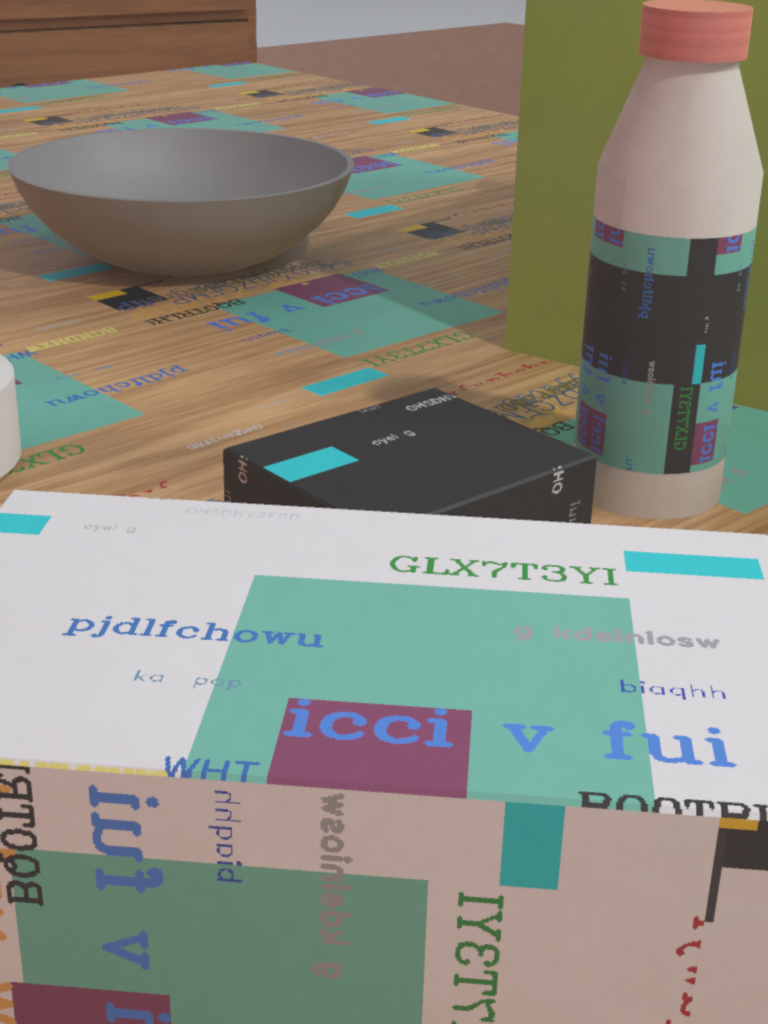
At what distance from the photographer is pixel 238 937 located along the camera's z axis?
0.733 feet

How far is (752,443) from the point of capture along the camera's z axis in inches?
19.51

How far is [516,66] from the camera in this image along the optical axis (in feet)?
17.38

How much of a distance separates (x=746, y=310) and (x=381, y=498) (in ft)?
0.65

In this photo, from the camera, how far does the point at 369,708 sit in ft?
0.75

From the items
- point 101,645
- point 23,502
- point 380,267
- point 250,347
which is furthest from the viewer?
point 380,267

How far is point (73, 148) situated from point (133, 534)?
0.48 m

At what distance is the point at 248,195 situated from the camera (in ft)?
2.40

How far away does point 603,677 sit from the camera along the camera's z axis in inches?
9.34

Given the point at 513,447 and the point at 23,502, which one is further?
the point at 513,447

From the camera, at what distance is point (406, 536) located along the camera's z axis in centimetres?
28.2

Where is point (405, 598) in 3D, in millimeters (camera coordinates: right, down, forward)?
(4, 16, 260)

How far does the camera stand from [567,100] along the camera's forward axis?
1.725ft

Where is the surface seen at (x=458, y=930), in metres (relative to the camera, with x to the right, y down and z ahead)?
(0.011, 0.063, 0.219)

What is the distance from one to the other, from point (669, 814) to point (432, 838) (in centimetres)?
3.4

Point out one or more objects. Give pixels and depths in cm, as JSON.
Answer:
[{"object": "bowl", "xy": [182, 176], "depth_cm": 74.0}]

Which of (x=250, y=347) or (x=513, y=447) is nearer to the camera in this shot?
(x=513, y=447)

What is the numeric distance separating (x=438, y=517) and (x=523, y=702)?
0.223 feet
